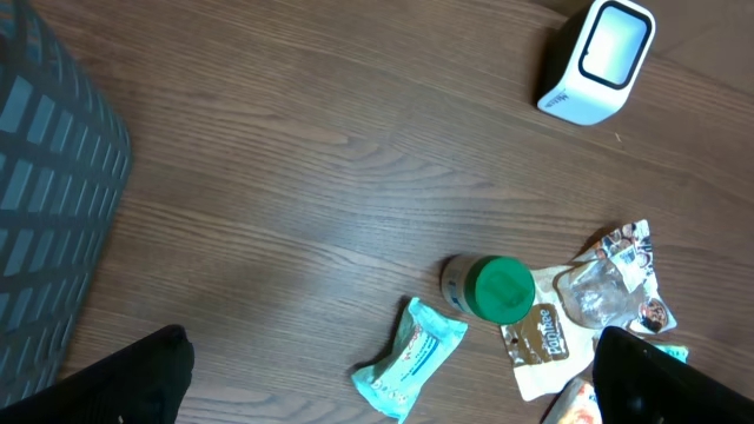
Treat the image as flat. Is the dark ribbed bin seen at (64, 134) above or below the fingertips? above
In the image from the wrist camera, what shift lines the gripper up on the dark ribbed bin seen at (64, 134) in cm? 19.7 to the left and 1.2 up
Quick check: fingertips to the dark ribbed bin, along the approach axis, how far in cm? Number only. 16.3
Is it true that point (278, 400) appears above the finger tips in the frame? no
